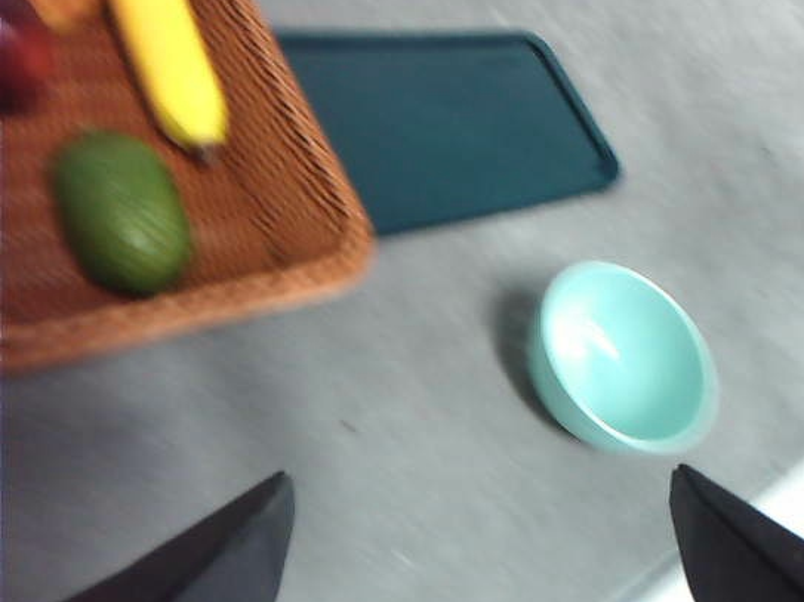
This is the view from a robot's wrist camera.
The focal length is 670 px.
Input: If the picture were flipped upside down, would the avocado be below the banana?
Output: no
Input: Swinging the camera right or left would put the banana farther from the centre of view. Which is it?
Output: right
